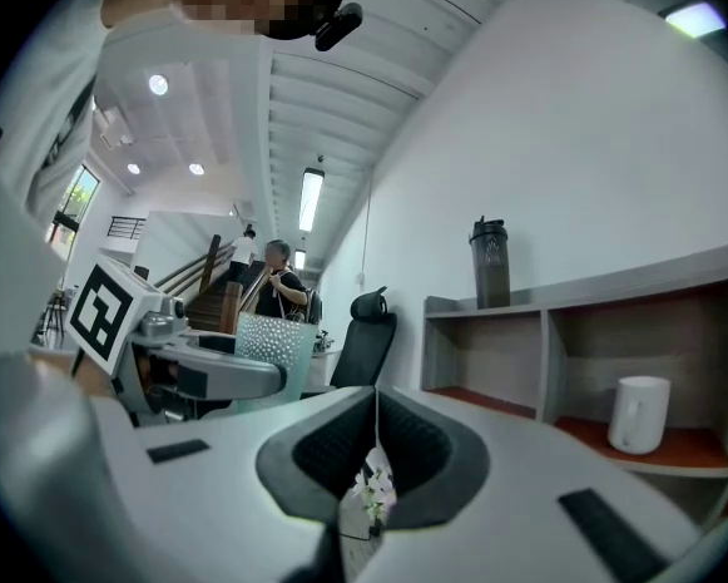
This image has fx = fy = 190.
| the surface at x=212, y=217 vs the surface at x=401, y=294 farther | The surface at x=212, y=217 |
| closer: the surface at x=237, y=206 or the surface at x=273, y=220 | The surface at x=273, y=220 |
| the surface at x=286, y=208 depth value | 2.62 m |
